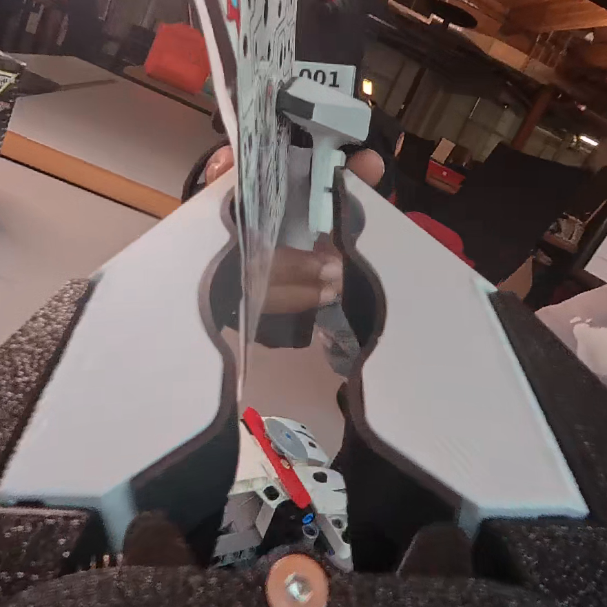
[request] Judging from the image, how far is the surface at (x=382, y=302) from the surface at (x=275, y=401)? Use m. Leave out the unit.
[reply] 0.364
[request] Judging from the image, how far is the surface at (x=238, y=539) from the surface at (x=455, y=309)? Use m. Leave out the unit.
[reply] 0.174
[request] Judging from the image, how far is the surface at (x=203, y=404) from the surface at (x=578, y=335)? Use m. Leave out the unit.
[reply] 0.445
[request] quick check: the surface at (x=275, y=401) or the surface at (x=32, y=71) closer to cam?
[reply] surface at (x=275, y=401)
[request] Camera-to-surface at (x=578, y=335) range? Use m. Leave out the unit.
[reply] 0.455
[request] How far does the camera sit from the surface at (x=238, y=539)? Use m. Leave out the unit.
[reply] 0.232
